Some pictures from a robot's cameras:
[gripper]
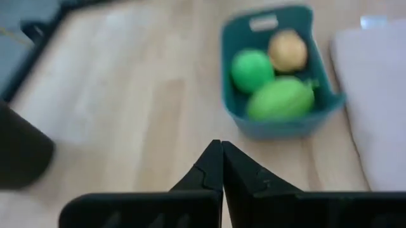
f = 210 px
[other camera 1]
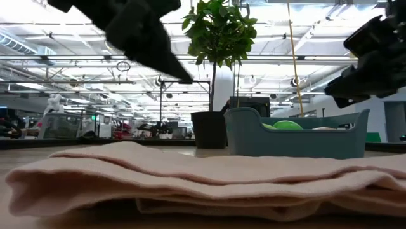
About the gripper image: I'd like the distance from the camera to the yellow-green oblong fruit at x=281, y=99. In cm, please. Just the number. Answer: 18.5
